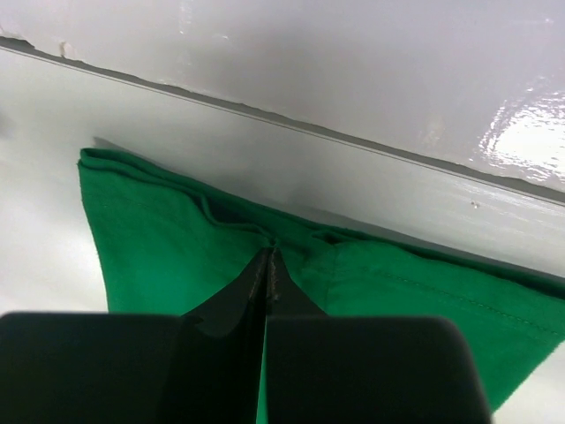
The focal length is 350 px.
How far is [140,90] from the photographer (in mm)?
144

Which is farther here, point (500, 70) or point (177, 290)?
point (177, 290)

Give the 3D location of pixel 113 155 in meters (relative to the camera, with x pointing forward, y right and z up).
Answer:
(0.163, -0.080, 0.028)

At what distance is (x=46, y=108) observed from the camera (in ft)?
0.539

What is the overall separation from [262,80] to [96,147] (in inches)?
3.80

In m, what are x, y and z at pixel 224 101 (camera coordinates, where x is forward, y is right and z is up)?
(0.134, -0.022, 0.044)

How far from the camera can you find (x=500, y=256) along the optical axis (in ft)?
0.439

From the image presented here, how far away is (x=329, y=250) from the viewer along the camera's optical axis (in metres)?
0.148

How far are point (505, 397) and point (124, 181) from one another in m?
0.205

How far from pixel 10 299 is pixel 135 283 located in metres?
0.156

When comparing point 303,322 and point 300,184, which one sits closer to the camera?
point 303,322

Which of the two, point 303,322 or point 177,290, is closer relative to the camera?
point 303,322

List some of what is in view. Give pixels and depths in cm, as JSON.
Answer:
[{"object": "green hem", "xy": [159, 239], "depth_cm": 17.7}]

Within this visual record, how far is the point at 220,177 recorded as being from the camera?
15.5cm

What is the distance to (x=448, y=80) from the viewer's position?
4.08 inches

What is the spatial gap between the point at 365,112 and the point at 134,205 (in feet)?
0.381

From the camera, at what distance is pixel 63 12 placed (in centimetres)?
12.7

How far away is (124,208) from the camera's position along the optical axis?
6.73 inches
